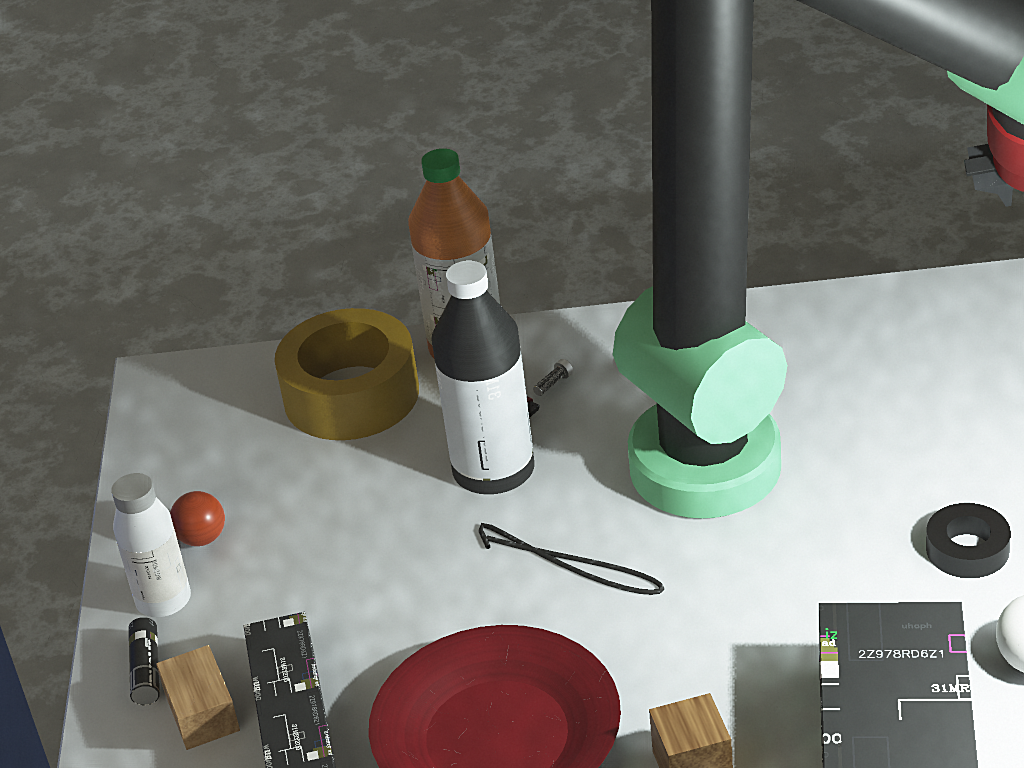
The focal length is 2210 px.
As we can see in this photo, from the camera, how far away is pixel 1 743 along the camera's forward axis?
2.086 metres

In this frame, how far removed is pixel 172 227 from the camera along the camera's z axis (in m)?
3.413

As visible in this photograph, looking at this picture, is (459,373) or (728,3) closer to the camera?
(728,3)

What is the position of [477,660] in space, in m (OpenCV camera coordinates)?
(-0.025, 0.198, 1.577)

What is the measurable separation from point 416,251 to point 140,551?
0.352 metres

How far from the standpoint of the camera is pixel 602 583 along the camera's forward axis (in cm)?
163.8

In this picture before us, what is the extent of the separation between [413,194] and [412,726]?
1.954m

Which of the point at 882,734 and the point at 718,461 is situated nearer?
the point at 882,734

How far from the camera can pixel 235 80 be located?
373.3 centimetres

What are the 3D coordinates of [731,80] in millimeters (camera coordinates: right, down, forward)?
(147, -203, 1478)

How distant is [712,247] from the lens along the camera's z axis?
61.17 inches

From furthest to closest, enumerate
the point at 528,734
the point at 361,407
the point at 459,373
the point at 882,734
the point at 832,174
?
the point at 832,174 → the point at 361,407 → the point at 459,373 → the point at 528,734 → the point at 882,734

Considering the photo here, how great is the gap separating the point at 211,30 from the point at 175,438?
85.50 inches

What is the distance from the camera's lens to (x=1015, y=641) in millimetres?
1501

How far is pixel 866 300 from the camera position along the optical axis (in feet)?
6.136

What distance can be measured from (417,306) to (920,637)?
5.861 ft

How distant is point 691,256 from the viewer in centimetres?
155.9
